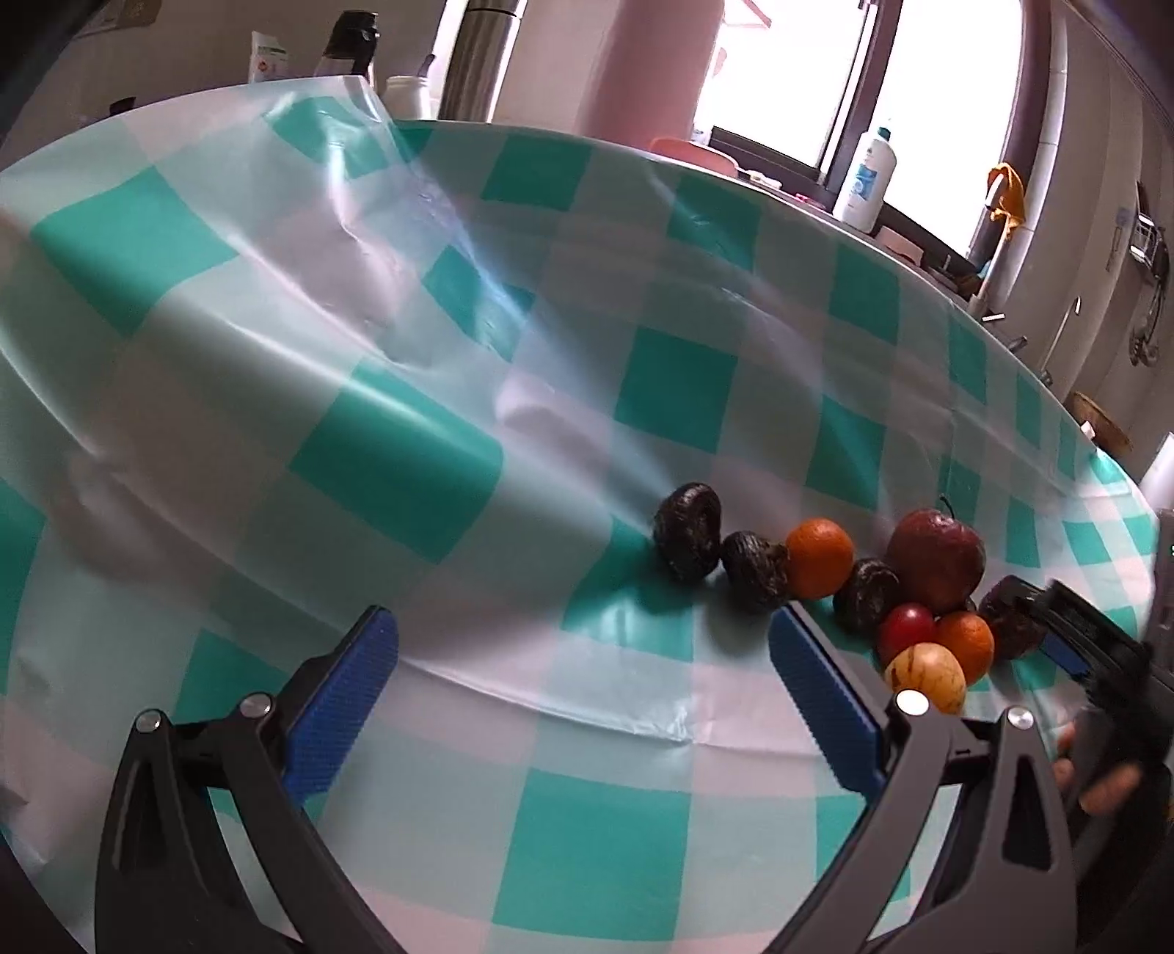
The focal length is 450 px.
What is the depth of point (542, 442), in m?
0.18
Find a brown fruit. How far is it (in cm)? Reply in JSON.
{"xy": [935, 555], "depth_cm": 18.4}
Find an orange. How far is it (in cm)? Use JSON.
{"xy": [821, 555], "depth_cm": 19.0}
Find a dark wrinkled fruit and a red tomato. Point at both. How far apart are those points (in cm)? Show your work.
Dark wrinkled fruit: pixel (687, 525), depth ≈ 18.7 cm
Red tomato: pixel (907, 627), depth ≈ 17.8 cm
Difference in the image plane ≈ 13.2 cm
Depth difference = 18.7 - 17.8 = 0.9 cm
Distance = √(difference in the image plane² + depth difference²) = √(13.2² + 0.9²) = 13.2 cm
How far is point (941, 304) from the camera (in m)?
0.24
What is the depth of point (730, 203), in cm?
23.0
